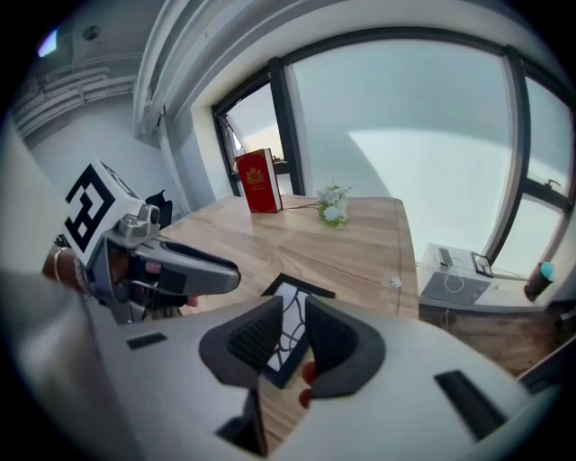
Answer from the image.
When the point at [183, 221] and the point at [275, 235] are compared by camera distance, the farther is the point at [183, 221].
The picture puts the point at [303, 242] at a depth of 358 mm.
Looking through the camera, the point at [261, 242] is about 393 mm away.
